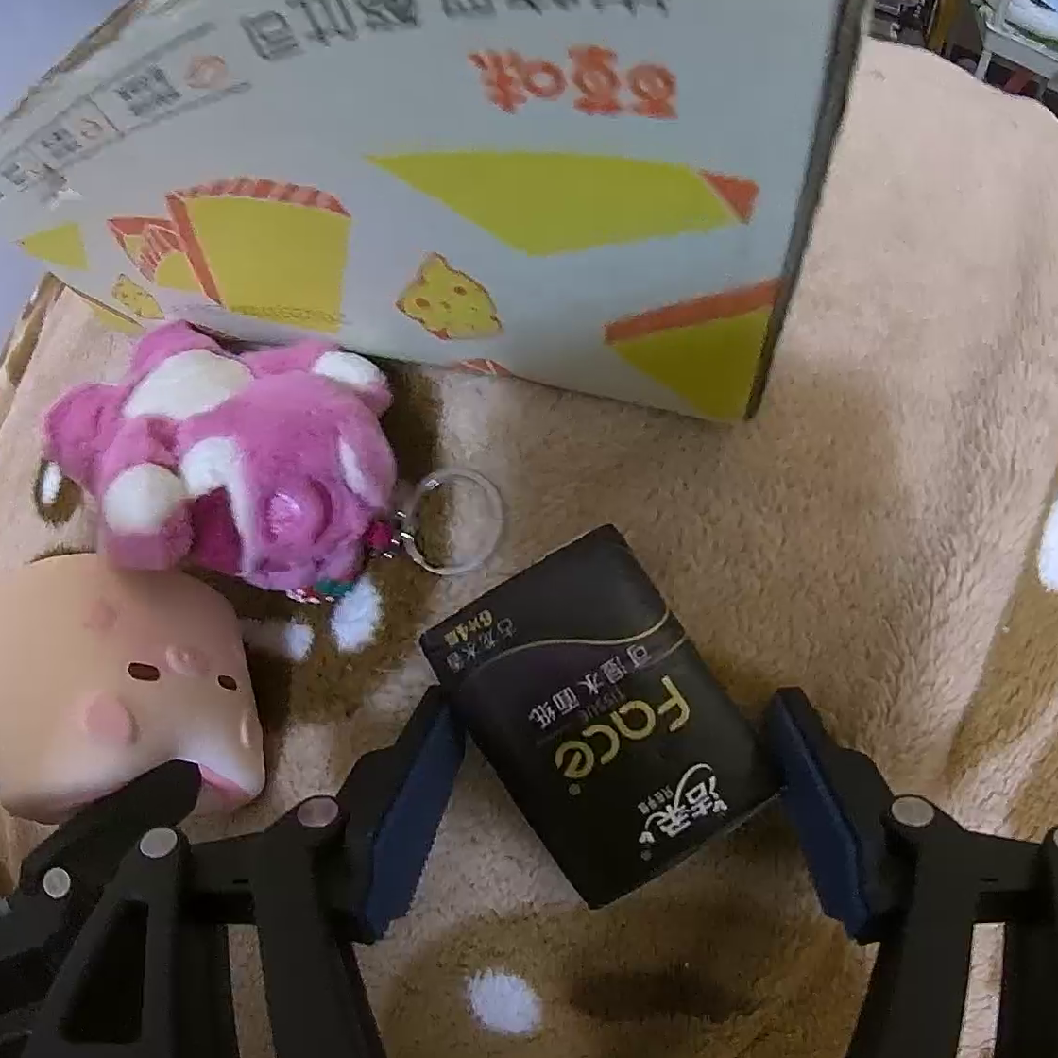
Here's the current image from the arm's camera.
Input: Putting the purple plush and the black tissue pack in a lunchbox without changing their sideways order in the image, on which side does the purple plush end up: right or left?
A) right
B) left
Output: B
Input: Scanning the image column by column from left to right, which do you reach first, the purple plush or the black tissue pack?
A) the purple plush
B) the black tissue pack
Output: A
